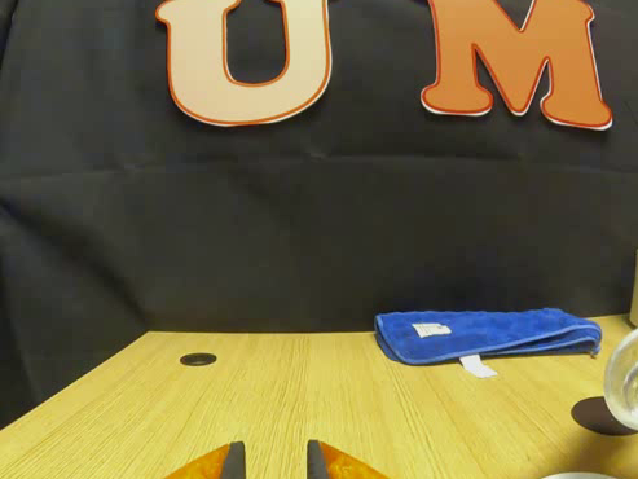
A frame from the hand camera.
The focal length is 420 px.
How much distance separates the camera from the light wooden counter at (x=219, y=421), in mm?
Roughly 384 mm.
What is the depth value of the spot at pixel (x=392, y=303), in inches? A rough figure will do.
Roughly 27 in.
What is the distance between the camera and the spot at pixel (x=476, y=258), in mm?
Roughly 660 mm.
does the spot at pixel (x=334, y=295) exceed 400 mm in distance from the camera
Yes.
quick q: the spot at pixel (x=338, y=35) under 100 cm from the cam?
Yes.
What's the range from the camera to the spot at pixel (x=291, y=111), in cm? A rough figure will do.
Roughly 65 cm.
